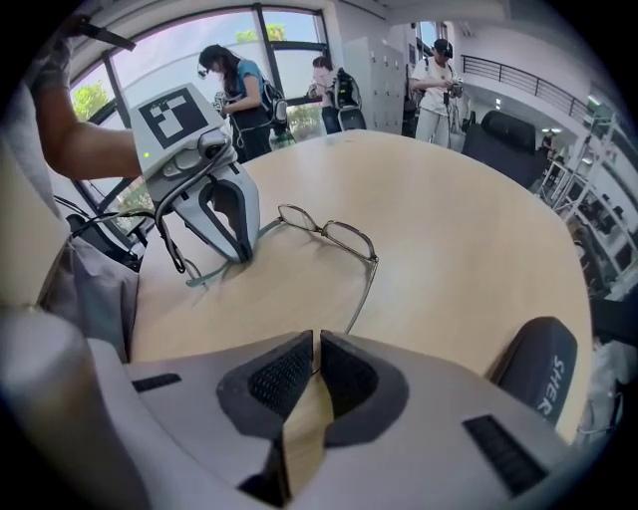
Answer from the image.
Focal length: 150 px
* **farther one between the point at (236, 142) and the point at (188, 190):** point at (236, 142)
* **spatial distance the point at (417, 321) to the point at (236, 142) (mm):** 1464
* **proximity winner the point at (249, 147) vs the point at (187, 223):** point at (187, 223)
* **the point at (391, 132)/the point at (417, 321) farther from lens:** point at (391, 132)
